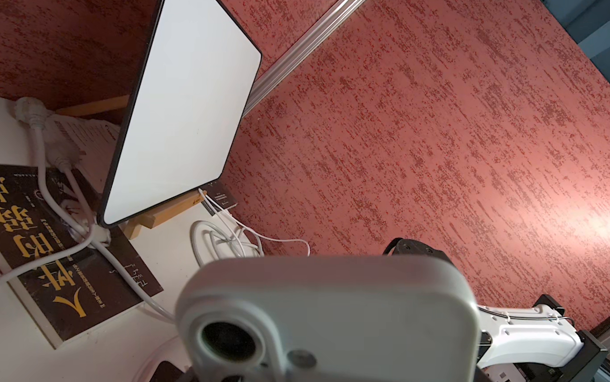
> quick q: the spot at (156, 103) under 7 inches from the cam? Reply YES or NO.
NO
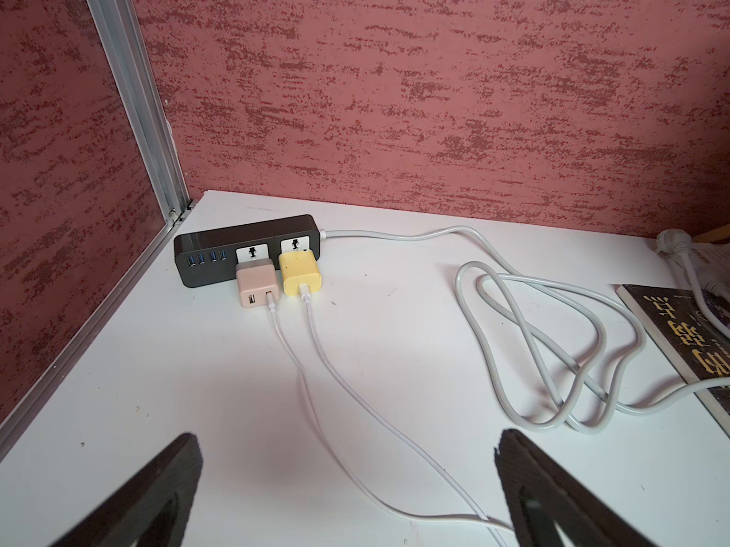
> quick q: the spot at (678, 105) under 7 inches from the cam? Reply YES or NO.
NO
